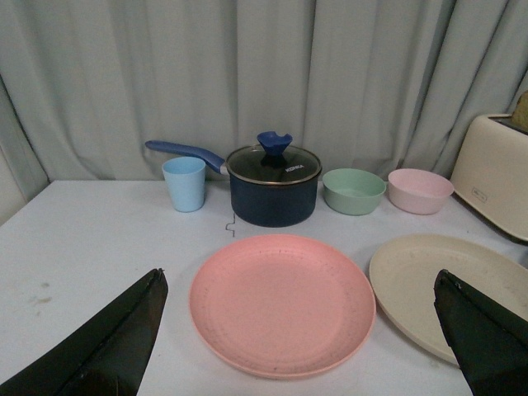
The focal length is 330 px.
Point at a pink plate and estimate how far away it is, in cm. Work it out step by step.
Position in the image: (283, 305)
Opposite edges: (190, 306), (374, 306)
Span in the image = 374 − 190 = 184 px
Real span ≈ 22.0 cm
Depth = focal length × real span / span in the image = 330 × 22.0 / 184 = 39.5 cm
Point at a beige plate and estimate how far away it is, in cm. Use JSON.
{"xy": [406, 266], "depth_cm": 48.1}
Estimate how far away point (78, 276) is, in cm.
46.6
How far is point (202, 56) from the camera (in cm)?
56.0
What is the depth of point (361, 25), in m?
0.532
